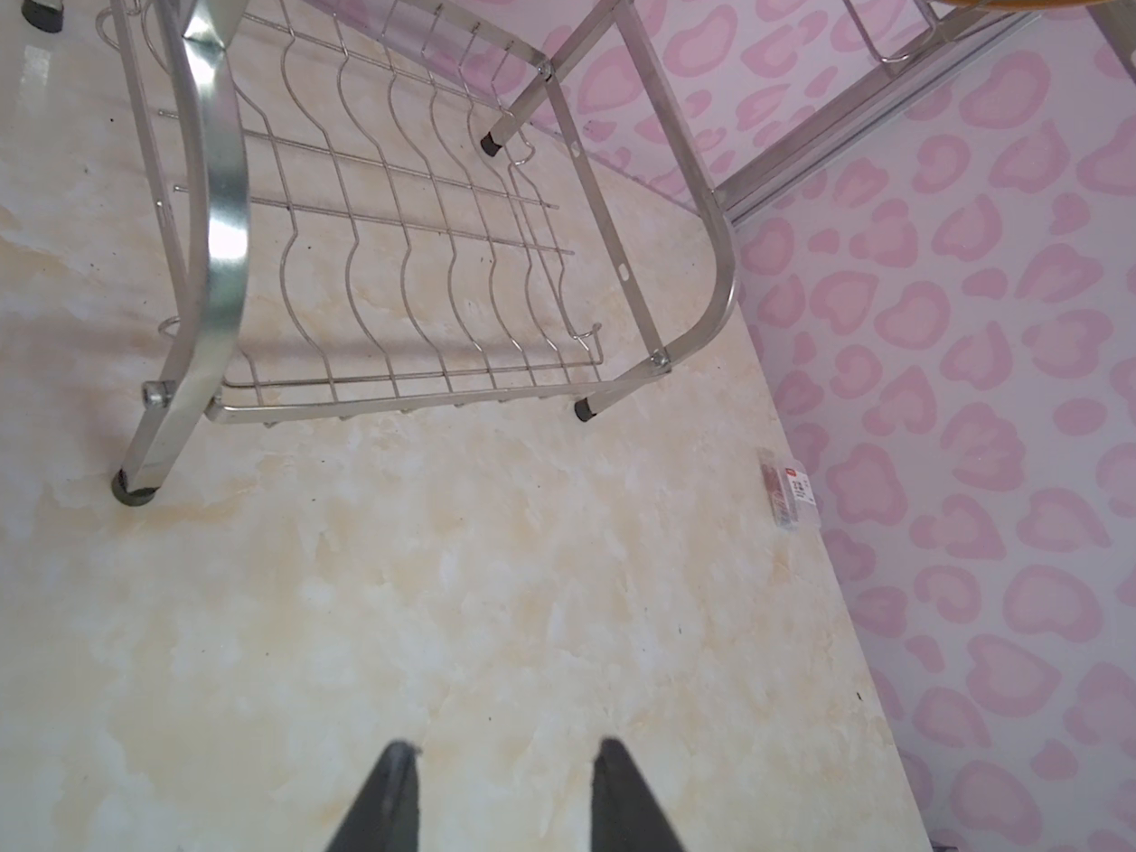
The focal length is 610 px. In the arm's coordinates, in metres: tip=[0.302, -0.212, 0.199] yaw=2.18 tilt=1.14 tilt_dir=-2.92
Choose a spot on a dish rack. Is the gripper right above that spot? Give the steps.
Dish rack: pixel (370, 228)
Where the gripper would land: (156, 804)
Gap right in the picture ≈ 0.047 m
Gap up in the picture ≈ 0.302 m
Picture right, in the arm's axes = (cos(yaw), sin(yaw)) = (cos(2.18), sin(2.18)) = (-0.572, 0.820)
Picture up, in the arm's axes = (-sin(yaw), cos(yaw)) = (-0.820, -0.572)
Move = gap right × picture right + gap up × picture up = 0.047 × (-0.572, 0.820) + 0.302 × (-0.820, -0.572) = (-0.275, -0.134) m
New position = tip + move = (0.302, -0.212) + (-0.275, -0.134) = (0.027, -0.346) m
Distance to move = √((-0.275)² + (-0.134)²) = 0.306 m
Lined up (within 0.02 m)? 0.306 ≥ 0.02, so no
